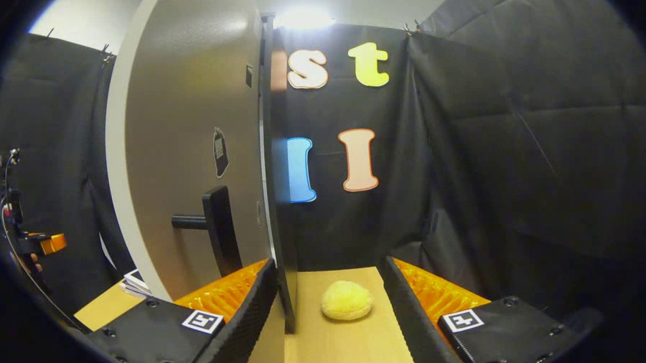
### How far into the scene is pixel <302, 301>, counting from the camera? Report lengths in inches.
Looks like 28.6 in.

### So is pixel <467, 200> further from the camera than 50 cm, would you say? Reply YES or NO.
YES

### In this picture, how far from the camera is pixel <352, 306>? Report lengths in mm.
Roughly 591 mm from the viewpoint.

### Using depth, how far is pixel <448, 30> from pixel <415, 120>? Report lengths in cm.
53.3 cm or so.

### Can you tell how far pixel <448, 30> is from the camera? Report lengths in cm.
The camera is 63.7 cm from pixel <448, 30>.

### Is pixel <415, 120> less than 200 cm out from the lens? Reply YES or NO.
YES

